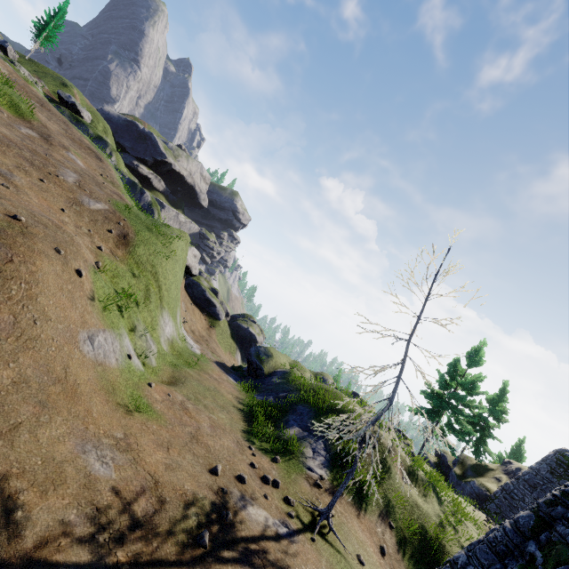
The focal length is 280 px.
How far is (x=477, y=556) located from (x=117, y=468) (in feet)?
35.0

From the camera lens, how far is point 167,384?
38.8 feet

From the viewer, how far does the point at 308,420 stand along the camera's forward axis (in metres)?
13.7

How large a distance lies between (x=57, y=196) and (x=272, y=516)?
15218 mm

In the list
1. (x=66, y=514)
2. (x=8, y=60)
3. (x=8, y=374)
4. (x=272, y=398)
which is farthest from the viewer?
(x=8, y=60)

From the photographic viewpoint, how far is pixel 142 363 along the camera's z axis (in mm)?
11664

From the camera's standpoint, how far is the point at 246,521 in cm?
634

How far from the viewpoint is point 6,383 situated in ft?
17.4

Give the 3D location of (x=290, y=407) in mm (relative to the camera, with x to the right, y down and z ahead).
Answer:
(310, 6604, 15258)

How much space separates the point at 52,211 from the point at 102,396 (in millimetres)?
8707

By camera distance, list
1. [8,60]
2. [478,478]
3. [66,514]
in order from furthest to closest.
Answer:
[8,60] → [478,478] → [66,514]

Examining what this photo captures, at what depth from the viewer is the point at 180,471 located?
6.64m

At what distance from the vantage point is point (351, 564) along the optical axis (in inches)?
281

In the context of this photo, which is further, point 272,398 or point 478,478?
point 478,478

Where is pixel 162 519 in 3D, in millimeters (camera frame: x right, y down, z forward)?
(-2175, 4184, 5062)

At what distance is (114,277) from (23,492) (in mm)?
9656

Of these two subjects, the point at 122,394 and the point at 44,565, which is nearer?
the point at 44,565

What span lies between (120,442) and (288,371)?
15.5 m

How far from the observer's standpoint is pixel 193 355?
749 inches

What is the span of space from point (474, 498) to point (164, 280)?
29.7 metres

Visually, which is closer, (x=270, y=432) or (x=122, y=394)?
(x=122, y=394)

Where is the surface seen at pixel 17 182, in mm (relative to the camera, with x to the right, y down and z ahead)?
(-10293, -3922, 10961)

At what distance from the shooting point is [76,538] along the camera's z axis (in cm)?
392
